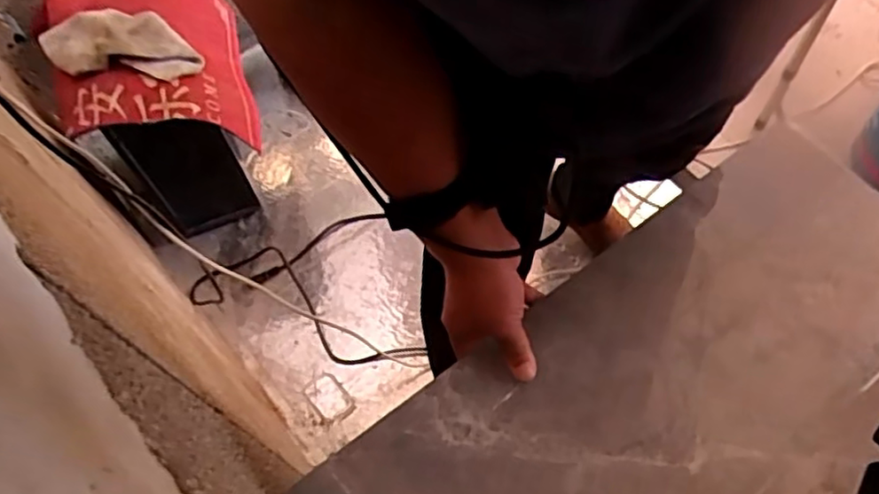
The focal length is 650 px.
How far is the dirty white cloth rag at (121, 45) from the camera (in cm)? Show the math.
Edge pixels: (38, 44), (201, 54)
Actual span ~ 25.5 cm
Span in the image = sqrt((201 - 38)**2 + (54 - 44)**2) = 163 px
Depth = focal length * actual span / span in the image = 650 * 25.5 / 163 = 101.7 cm
